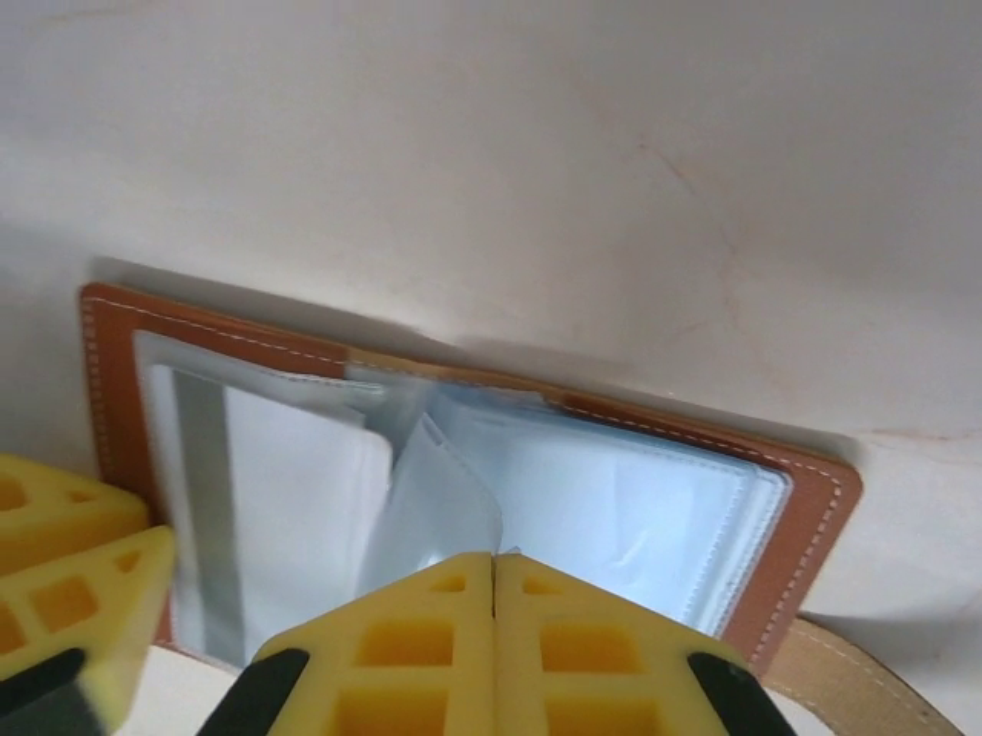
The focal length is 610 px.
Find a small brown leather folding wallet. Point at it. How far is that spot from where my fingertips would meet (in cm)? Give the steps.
Where the fingertips would meet: pixel (496, 583), depth ≈ 9.4 cm
Small brown leather folding wallet: pixel (240, 425), depth ≈ 12.1 cm
Ahead = object depth − fingertip depth = 12.1 − 9.4 = 2.7 cm
Right of the fingertips ≈ -5.1 cm
Down from the fingertips ≈ -2.2 cm
Distance = √(ahead² + right² + down²) = √(2.7² + (-5.1)² + (-2.2)²) = 6.2 cm
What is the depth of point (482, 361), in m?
0.121
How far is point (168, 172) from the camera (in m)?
0.115
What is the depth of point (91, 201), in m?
0.120
